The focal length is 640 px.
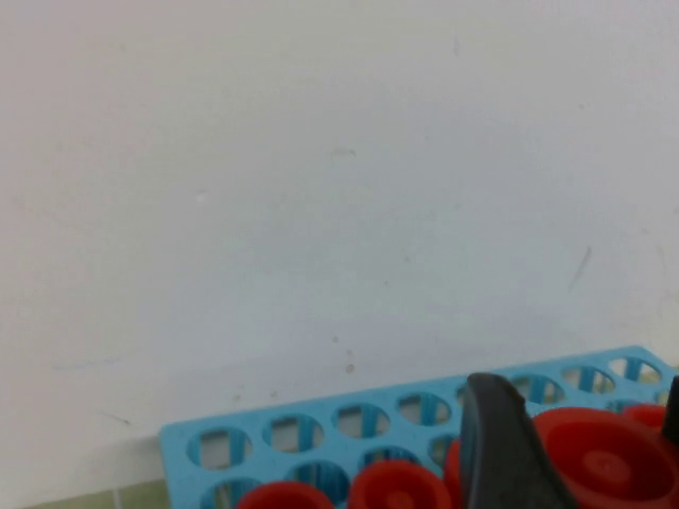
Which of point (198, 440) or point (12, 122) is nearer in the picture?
point (12, 122)

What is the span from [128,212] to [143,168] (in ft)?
0.070

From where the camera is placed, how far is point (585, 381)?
0.347 metres

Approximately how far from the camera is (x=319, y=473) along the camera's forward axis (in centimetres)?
27.7

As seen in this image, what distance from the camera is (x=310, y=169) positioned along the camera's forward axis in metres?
0.300

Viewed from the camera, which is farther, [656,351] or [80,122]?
[656,351]

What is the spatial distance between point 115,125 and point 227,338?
11.6 cm

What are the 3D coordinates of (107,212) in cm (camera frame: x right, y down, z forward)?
(-10.2, -2.1, 28.2)

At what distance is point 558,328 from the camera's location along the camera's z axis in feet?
1.281

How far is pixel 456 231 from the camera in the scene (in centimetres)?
33.9

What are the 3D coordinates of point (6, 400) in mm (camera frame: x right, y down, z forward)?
(-158, 66, 307)

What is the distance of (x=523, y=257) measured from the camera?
14.18 inches

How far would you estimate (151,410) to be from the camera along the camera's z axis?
33.2 centimetres

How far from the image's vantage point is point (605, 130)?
34.4 centimetres

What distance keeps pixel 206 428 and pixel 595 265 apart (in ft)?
0.779

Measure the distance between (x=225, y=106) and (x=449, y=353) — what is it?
7.44 inches

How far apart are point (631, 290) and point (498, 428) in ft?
1.120

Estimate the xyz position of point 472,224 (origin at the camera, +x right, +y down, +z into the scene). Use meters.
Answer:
(0.069, -0.020, 0.340)

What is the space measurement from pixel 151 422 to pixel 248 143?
0.156 metres

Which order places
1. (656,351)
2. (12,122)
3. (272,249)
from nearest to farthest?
(12,122)
(272,249)
(656,351)

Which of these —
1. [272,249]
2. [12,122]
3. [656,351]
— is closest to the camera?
[12,122]

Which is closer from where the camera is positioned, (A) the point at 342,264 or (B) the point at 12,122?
(B) the point at 12,122

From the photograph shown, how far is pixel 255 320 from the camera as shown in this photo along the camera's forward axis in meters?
0.324
